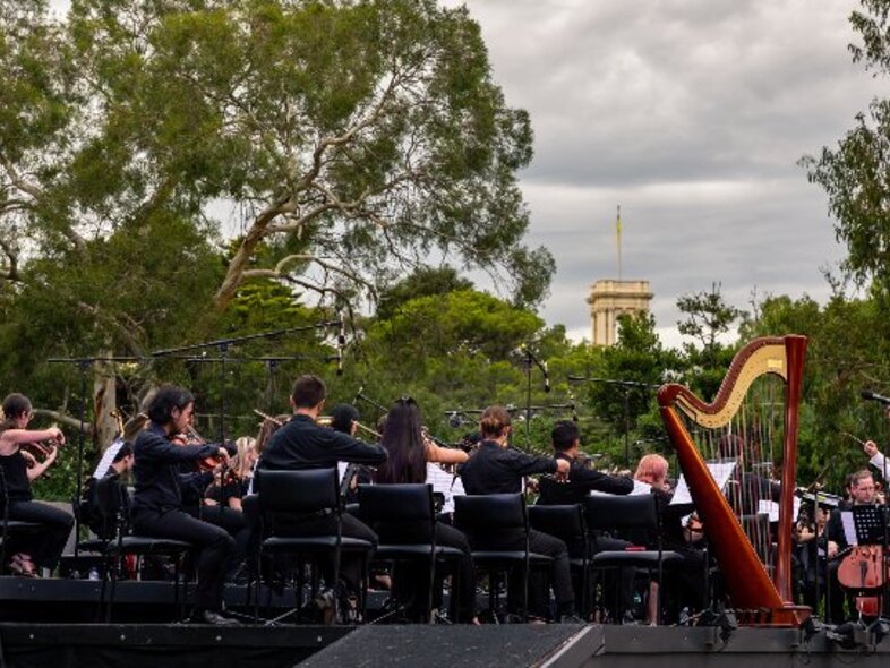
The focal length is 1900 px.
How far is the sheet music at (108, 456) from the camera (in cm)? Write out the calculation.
Opposite edges: (119, 438), (95, 478)
Actual size ≈ 31.0 cm
Size in the image = √((119 - 95)² + (478 - 438)²) = 47 px
Distance from the camera = focal length · actual size / size in the image = 1900 · 31.0 / 47 = 1253.2 cm
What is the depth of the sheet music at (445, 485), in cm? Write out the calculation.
Opposite edges: (428, 462), (451, 513)
Actual size ≈ 38.8 cm
Size in the image = √((451 - 428)² + (513 - 462)²) = 56 px
Distance from the camera = focal length · actual size / size in the image = 1900 · 38.8 / 56 = 1316.4 cm
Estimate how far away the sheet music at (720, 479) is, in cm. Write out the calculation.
Opposite edges: (673, 490), (736, 467)
Actual size ≈ 39.7 cm
Size in the image = √((736 - 673)² + (490 - 467)²) = 67 px
Distance from the camera = focal length · actual size / size in the image = 1900 · 39.7 / 67 = 1125.8 cm
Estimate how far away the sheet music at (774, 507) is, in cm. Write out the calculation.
Opposite edges: (756, 511), (800, 507)
Actual size ≈ 26.9 cm
Size in the image = √((800 - 756)² + (511 - 507)²) = 44 px
Distance from the camera = focal length · actual size / size in the image = 1900 · 26.9 / 44 = 1161.6 cm
